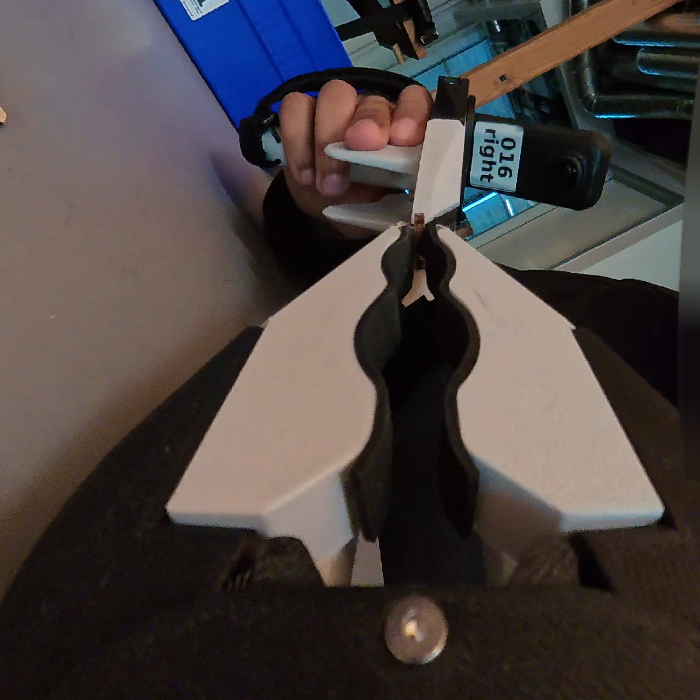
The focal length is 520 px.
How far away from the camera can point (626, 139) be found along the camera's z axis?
3.88 metres

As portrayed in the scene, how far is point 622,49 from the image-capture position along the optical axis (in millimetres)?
3265

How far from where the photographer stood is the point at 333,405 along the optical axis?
8.2cm

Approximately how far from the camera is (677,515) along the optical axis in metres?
0.06

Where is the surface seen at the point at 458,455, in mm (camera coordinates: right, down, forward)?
(16, 14, 73)

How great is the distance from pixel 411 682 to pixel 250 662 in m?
0.01

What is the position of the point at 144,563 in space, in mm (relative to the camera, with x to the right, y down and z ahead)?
(-22, 23, 67)

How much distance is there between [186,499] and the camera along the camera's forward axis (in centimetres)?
7.3

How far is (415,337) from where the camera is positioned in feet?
1.30

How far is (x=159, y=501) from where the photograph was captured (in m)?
0.07

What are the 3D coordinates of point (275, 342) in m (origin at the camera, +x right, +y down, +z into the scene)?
(-0.012, -0.002, 0.095)

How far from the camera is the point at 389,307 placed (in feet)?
0.33

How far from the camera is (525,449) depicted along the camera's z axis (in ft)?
0.24

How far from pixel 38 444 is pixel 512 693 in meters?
0.11

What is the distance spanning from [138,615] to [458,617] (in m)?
0.03
